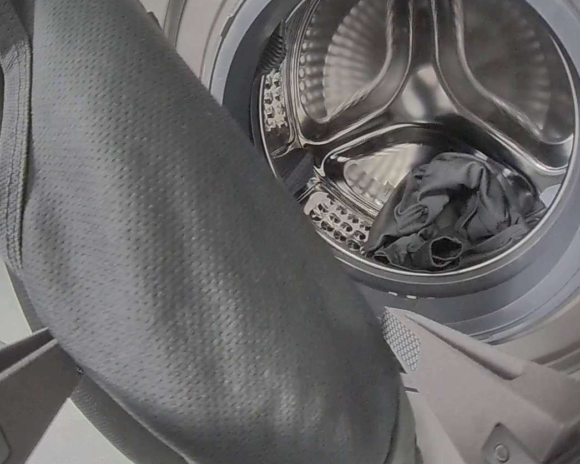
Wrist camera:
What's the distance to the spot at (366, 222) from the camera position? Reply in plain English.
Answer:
Maybe 54.9 cm.
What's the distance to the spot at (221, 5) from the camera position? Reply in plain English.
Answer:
Maybe 18.5 cm.
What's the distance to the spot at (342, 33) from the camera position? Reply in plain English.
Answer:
Maybe 41.3 cm.
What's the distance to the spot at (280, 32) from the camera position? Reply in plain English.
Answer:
Maybe 22.1 cm.
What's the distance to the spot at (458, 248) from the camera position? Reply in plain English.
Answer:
Maybe 27.5 cm.
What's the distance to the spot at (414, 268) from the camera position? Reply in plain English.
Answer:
Maybe 32.4 cm.
